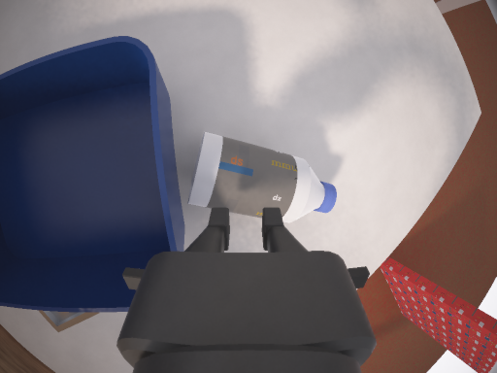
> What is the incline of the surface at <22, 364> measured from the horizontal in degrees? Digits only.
90
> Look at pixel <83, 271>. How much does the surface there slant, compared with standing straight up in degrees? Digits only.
0
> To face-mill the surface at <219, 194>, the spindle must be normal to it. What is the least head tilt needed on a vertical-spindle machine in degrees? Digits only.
27
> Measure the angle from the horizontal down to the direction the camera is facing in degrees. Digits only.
73
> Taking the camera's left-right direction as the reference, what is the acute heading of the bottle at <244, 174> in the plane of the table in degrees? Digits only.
15
